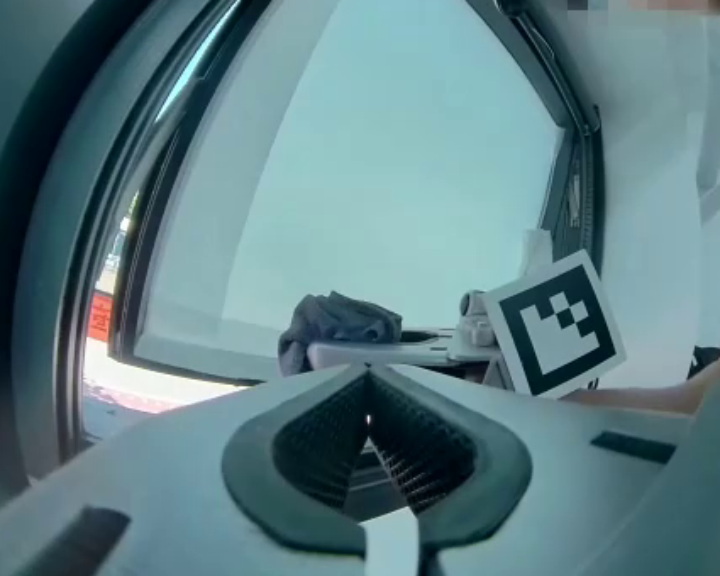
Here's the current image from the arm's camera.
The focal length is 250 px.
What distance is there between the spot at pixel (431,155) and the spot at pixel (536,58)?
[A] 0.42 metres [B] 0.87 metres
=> A
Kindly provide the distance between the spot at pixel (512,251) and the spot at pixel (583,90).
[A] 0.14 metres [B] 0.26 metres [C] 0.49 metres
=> C
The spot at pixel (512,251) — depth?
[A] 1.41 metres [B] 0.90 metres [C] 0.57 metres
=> C
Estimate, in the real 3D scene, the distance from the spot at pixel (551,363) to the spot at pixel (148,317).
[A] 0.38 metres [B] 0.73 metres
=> A
